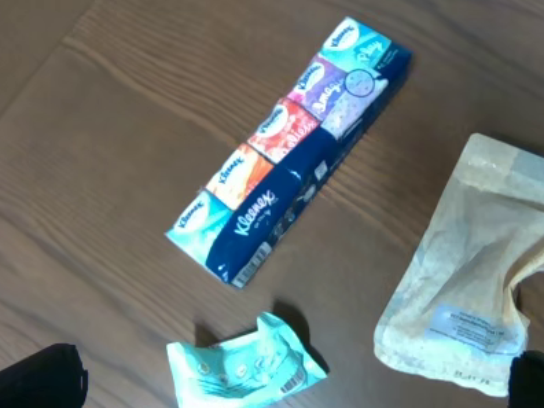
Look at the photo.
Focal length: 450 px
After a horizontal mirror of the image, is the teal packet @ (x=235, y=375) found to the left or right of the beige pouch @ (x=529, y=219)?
right
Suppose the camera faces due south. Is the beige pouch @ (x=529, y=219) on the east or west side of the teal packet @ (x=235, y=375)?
west
